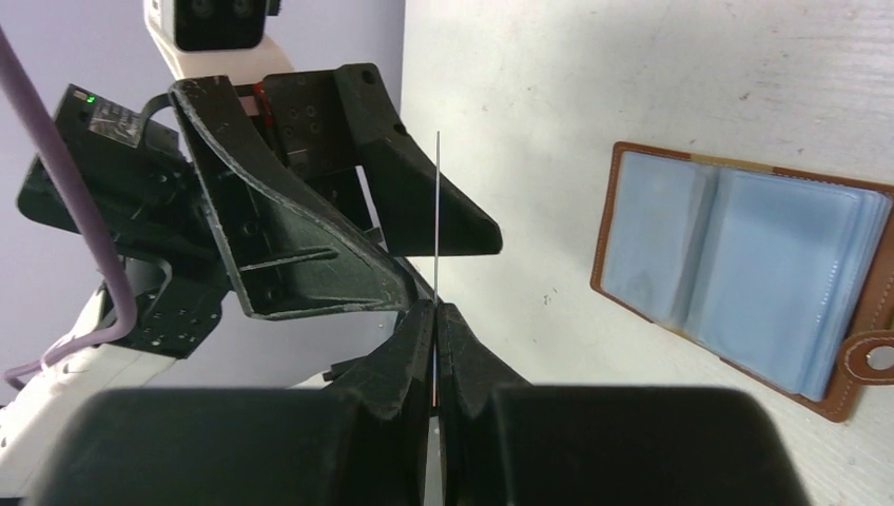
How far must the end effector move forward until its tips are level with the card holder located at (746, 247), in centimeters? 6.3 centimeters
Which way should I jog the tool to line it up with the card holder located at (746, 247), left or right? Right
